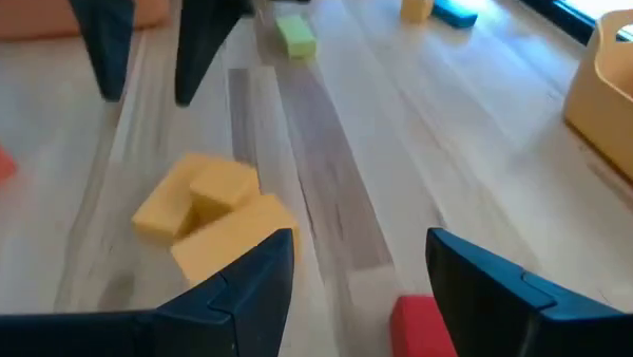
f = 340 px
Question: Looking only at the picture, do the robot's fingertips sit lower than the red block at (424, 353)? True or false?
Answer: false

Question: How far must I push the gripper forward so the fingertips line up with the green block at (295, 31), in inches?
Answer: 11.7 in

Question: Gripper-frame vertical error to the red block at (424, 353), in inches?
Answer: 2.4 in down

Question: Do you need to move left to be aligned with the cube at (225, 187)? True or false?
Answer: true

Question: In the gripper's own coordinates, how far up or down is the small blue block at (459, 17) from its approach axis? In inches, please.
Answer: 3.9 in up

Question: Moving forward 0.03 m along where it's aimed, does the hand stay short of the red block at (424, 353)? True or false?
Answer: false

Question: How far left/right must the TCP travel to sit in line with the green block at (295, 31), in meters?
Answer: 0.050 m to the left

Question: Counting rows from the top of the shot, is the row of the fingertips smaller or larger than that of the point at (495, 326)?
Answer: smaller

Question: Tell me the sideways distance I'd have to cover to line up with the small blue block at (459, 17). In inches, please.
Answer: 5.5 in to the right

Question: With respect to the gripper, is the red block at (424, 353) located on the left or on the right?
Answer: right

